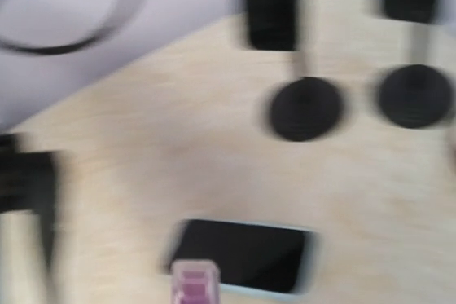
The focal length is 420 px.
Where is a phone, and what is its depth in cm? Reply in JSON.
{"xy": [261, 259], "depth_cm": 39.2}
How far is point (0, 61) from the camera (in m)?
0.69
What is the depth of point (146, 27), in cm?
76.2
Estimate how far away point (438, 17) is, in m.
0.34
